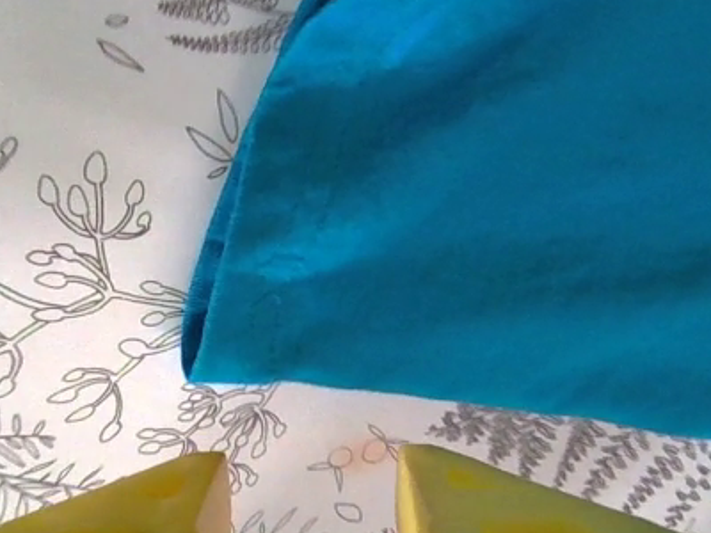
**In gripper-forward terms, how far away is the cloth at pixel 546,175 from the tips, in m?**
0.08 m

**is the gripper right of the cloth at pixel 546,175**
no

